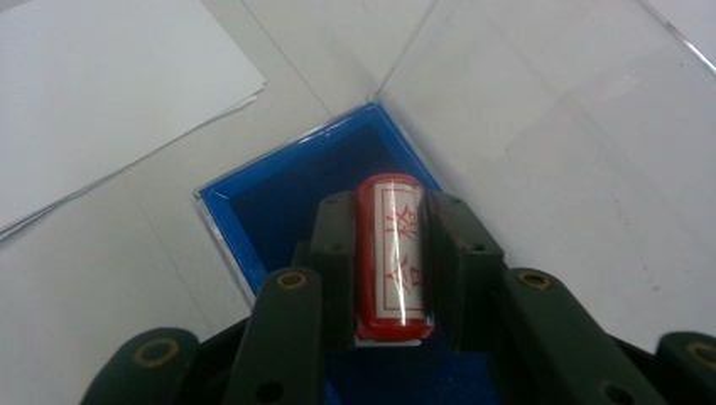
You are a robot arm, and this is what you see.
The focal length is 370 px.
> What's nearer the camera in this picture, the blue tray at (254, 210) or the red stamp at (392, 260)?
The red stamp.
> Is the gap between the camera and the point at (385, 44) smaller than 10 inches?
Yes.
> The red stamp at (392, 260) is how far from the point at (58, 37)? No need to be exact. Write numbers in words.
Eight inches.
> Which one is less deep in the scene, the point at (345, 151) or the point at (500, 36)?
The point at (345, 151).
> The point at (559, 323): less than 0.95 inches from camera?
No.
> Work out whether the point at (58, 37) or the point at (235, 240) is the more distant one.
The point at (58, 37).
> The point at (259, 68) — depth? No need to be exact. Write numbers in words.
Seven inches.
